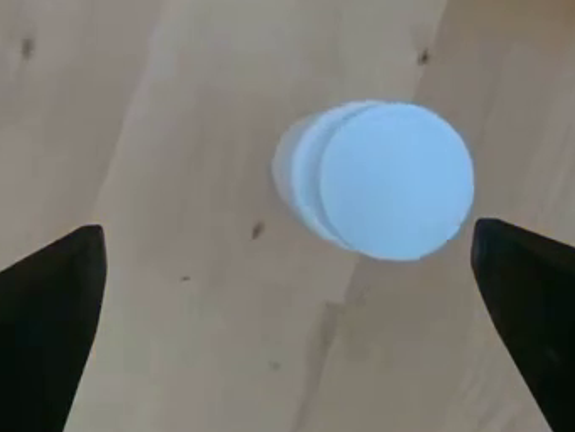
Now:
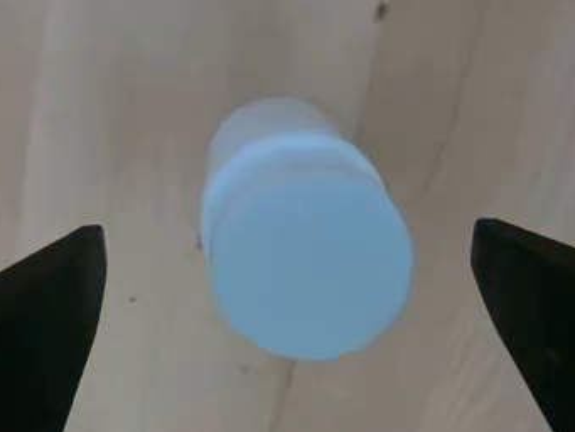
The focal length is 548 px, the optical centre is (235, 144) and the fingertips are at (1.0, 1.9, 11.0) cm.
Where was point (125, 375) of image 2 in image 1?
[163, 357]
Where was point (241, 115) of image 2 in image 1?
[307, 120]
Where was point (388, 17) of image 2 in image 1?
[429, 63]
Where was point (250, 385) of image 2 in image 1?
[281, 378]
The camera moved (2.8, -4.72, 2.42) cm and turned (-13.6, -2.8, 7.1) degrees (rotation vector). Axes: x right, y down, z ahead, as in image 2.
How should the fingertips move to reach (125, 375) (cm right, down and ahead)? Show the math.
Match in image 1: (163, 357)
Lens distortion: small
Corrected for the turn = (163, 357) rotated by (13.6, 2.8, -7.1) degrees = (211, 222)
Parallax in y = 222 - 375 = -153 px
Pixels from centre = 222 - 144 = 78 px
Depth = (focal length · move down - pixels from centre · move ahead) / parallax = (548 · (-4.72) - 78 · 2.42) / (-153) = (-2586.56 - 188.76) / (-153) = -2775.32 / (-153) = 18.1 cm
Right of the camera = (x - centre x) · depth / focal length = (125 - 235) · 18.1 / 548 = -3.6 cm
Down from the camera = (y - centre y) · depth / focal length = (375 - 144) · 18.1 / 548 = 7.6 cm
From the fingertips = (right, down, depth) - fingertips = (-3.6, 7.6, 18.1) - (1.0, 1.9, 11.0) = (-4.6, 5.7, 7.1) cm
Between the fingers? no
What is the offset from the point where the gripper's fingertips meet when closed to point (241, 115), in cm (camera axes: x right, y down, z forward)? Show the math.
Match in image 1: (307, 120)
Lens distortion: small
Corrected for the turn = (307, 120) rotated by (13.6, 2.8, -7.1) degrees = (326, -26)
Parallax in y = -26 - 115 = -141 px
Pixels from centre = -26 - 144 = -170 px
Depth = (focal length · move down - pixels from centre · move ahead) / parallax = (548 · (-4.72) - (-170) · 2.42) / (-141) = (-2586.56 - (-411.4)) / (-141) = -2175.16 / (-141) = 15.4 cm
Right of the camera = (x - centre x) · depth / focal length = (241 - 235) · 15.4 / 548 = 0.2 cm
Down from the camera = (y - centre y) · depth / focal length = (115 - 144) · 15.4 / 548 = -0.8 cm
From the fingertips = (right, down, depth) - fingertips = (0.2, -0.8, 15.4) - (1.0, 1.9, 11.0) = (-0.8, -2.7, 4.4) cm
Between the fingers? no
